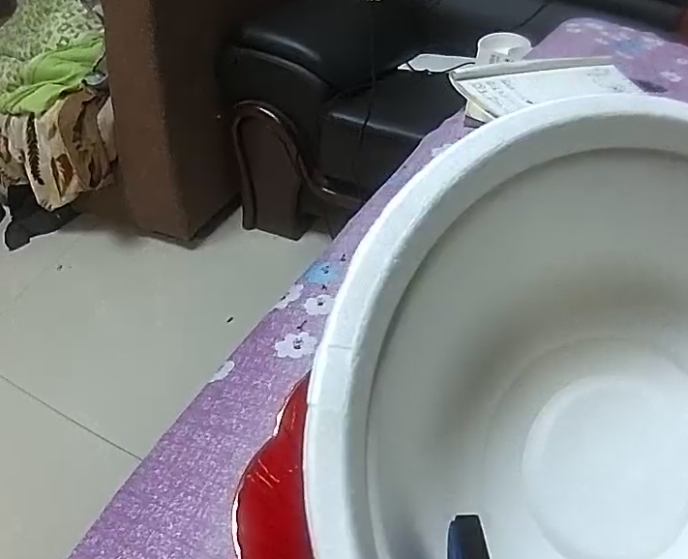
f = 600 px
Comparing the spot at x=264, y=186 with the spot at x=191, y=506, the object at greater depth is the spot at x=264, y=186.
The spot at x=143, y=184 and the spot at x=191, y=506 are 1.28 meters apart.
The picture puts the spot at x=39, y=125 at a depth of 1.36 meters.
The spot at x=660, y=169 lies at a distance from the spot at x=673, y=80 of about 0.53 meters.
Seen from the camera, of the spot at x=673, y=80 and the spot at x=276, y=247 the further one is the spot at x=276, y=247.
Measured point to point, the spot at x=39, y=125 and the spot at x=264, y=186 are 0.62 meters apart.
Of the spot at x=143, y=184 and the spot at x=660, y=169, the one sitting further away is the spot at x=143, y=184.
